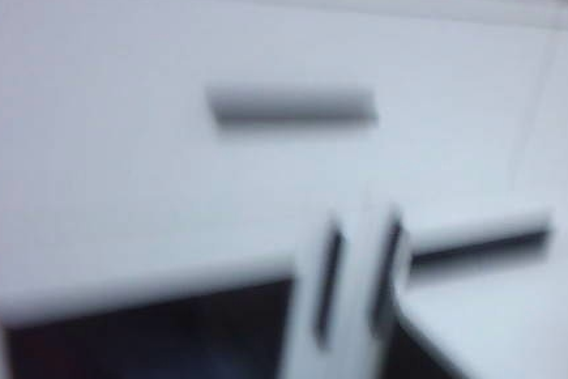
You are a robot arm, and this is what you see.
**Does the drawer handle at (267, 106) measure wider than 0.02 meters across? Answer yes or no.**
Yes

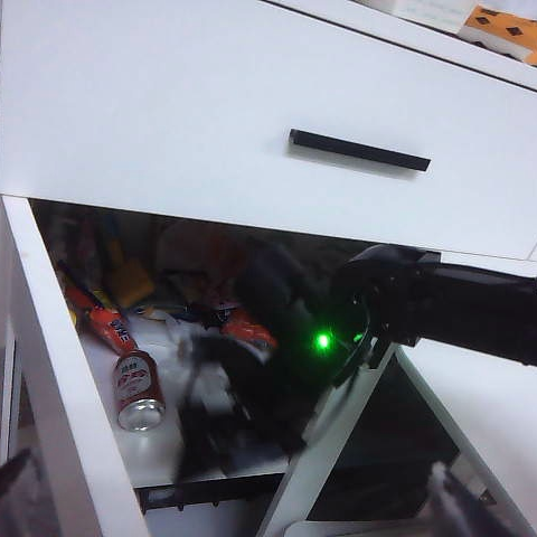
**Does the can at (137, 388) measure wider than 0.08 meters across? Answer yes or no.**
No

